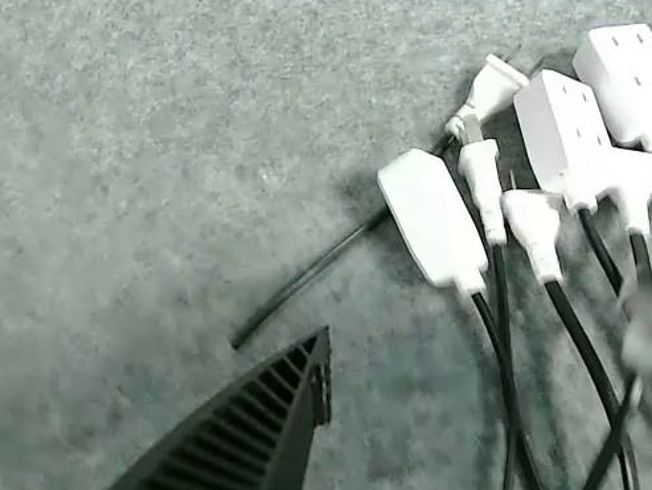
Input: More than 10 cm between the camera and the spot at pixel (560, 338)? (Y/N)
Output: Y
Input: Tell me how much more distant the spot at pixel (209, 155) is than the spot at pixel (488, 313). Answer in centimetres.
Output: 6 cm
Input: What is the Euclidean distance between the spot at pixel (119, 197) and the spot at pixel (209, 155)? Answer in centimetres.
Output: 5 cm
Input: Does the gap between the lens and the spot at pixel (181, 152) exceed 20 cm? (Y/N)
Output: Y
